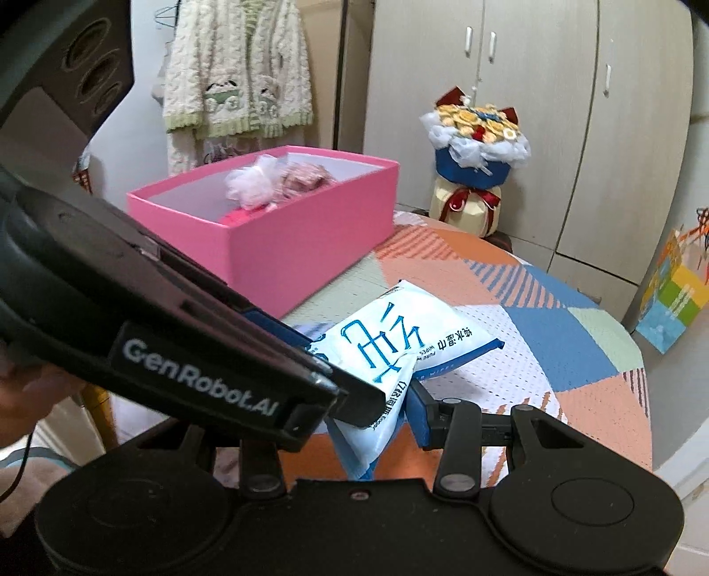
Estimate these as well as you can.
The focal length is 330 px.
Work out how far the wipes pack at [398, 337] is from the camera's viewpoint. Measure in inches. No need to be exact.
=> 6 in
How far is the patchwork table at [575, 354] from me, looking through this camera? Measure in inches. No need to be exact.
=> 12 in
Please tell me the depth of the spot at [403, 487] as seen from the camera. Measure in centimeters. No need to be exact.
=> 6 cm
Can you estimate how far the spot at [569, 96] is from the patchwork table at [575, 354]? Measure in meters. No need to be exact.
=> 0.82 m
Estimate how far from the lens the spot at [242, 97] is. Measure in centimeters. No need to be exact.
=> 86 cm
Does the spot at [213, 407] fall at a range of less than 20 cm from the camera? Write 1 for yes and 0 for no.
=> 1
